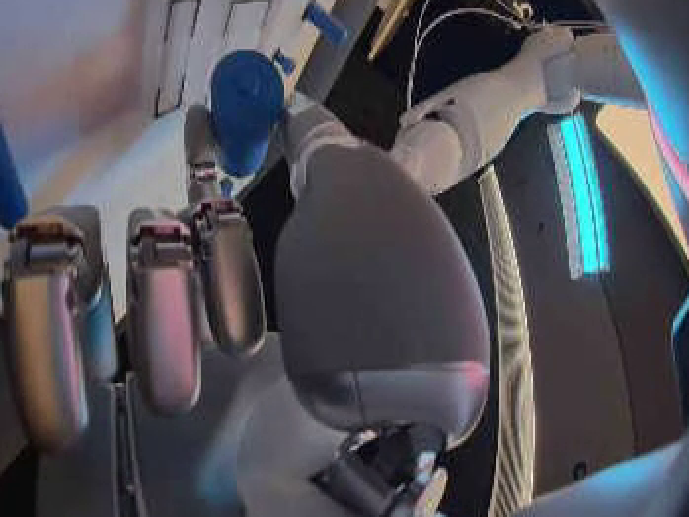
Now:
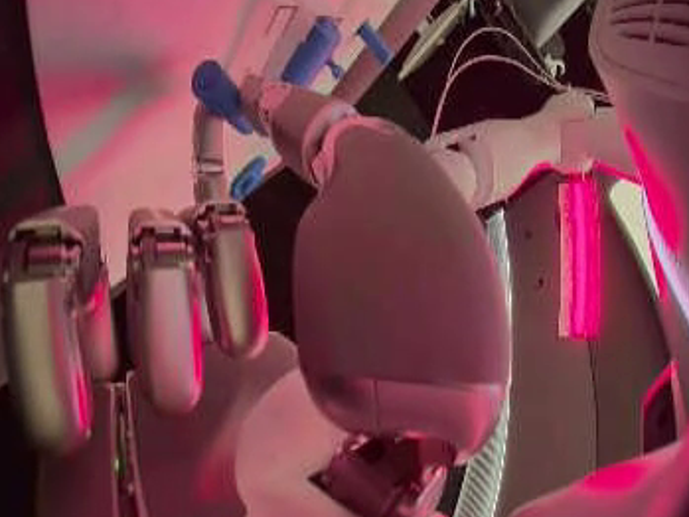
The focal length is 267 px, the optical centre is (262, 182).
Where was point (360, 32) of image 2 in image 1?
[308, 15]
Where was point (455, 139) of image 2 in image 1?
[431, 107]
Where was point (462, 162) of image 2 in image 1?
[443, 131]
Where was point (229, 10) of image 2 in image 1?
[115, 28]
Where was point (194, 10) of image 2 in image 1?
[63, 42]
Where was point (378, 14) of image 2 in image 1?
out of view
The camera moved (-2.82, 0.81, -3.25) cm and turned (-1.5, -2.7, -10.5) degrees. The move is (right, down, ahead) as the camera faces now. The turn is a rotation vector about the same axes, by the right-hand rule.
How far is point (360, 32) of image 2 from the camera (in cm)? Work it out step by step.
In image 1: (308, 15)
Lens distortion: too large to triangulate
Estimated depth ≈ 25.7 cm
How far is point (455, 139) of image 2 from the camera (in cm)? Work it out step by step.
In image 1: (431, 107)
Lens distortion: too large to triangulate
Estimated depth ≈ 34.4 cm
